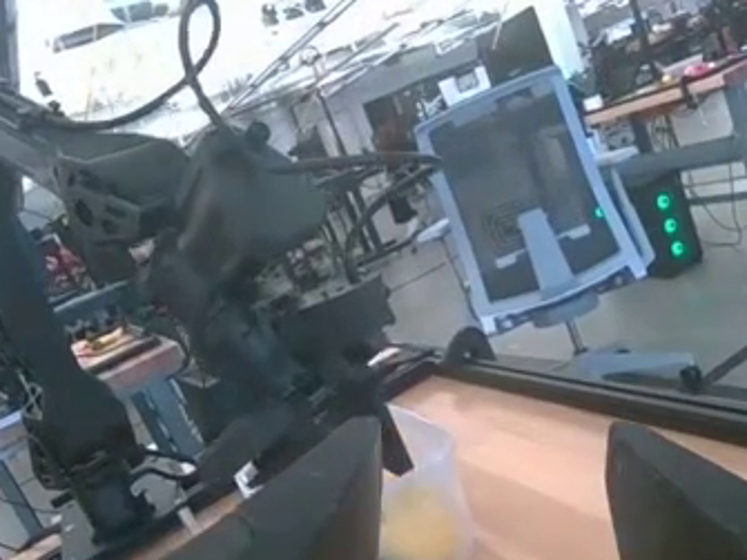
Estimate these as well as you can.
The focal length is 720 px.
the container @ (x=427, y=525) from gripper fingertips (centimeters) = 34.4
